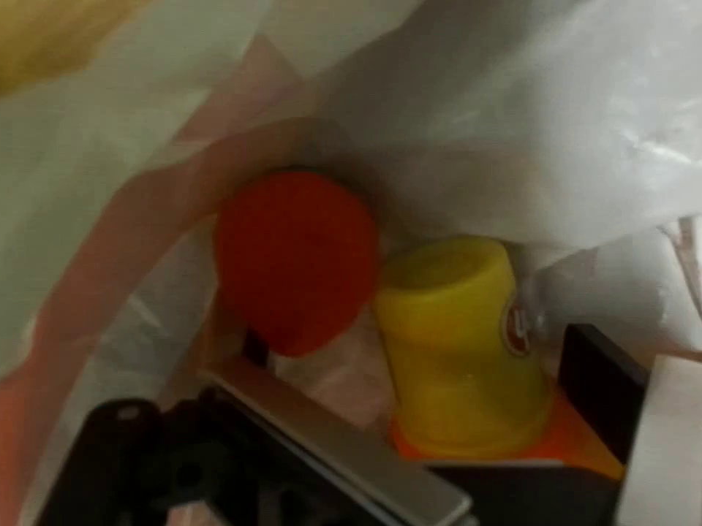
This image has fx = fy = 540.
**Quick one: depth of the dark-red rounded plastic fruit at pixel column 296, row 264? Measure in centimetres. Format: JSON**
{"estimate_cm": 13.2}

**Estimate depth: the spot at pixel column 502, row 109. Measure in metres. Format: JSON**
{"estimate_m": 0.135}

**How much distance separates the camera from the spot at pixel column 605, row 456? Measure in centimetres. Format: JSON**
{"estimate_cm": 14.3}

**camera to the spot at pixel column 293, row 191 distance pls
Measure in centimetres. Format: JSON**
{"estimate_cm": 13.0}

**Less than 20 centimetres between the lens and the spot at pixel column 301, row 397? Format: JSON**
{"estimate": true}

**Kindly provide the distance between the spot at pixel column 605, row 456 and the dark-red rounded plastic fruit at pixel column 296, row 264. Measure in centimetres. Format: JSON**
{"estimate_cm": 9.4}

